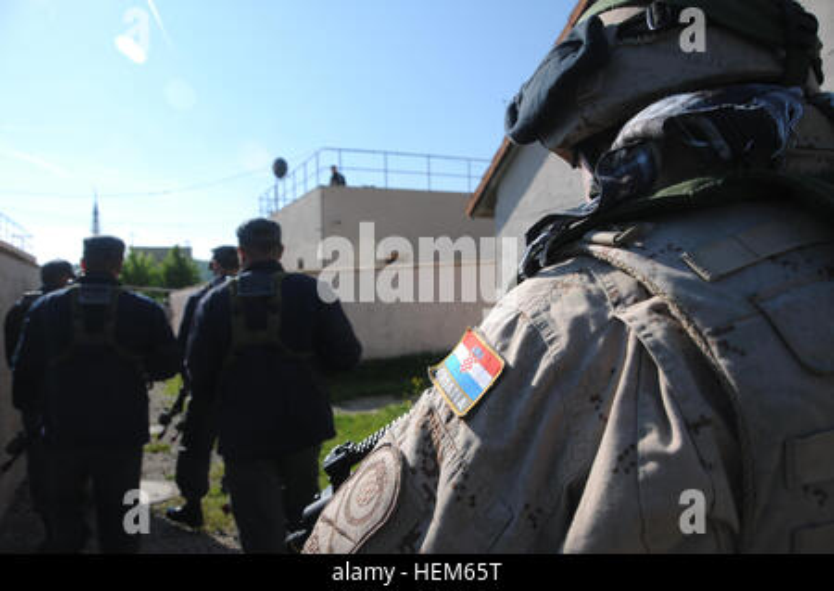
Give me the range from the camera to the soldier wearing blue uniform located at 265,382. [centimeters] I'd say 277.4 cm.
